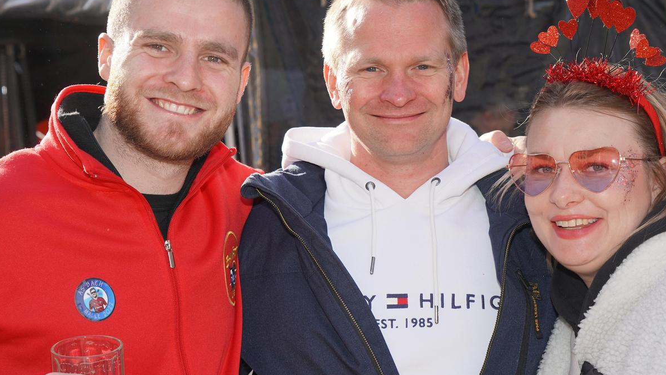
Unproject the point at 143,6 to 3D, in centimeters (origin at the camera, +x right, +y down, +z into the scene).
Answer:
(-54, -51, 216)

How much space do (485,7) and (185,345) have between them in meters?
3.61

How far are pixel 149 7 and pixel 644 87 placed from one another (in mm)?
1375

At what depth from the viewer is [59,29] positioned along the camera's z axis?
455 cm

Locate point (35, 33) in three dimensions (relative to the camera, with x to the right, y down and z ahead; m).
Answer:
(-1.83, -0.94, 4.71)

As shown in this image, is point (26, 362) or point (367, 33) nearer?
point (26, 362)

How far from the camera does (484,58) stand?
16.6ft

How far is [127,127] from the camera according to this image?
6.98 ft

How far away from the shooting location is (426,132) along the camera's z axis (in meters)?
2.57

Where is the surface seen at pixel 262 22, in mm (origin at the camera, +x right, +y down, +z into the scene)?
(-382, -895, 4148)

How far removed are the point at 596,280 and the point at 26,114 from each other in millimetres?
4197

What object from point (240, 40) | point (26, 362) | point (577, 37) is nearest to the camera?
point (26, 362)

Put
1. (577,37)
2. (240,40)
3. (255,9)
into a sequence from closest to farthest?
(240,40) < (255,9) < (577,37)

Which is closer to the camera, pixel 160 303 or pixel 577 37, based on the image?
pixel 160 303

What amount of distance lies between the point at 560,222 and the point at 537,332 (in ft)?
1.52

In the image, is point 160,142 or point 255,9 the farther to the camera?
point 255,9

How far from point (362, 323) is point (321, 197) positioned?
1.66 feet

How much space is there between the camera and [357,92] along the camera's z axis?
8.48 feet

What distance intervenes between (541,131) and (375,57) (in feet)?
2.34

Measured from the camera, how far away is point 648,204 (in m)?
1.98

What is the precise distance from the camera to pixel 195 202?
2.33m

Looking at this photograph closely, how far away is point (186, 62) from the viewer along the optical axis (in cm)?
214

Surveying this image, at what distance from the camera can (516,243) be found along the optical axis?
2510 mm
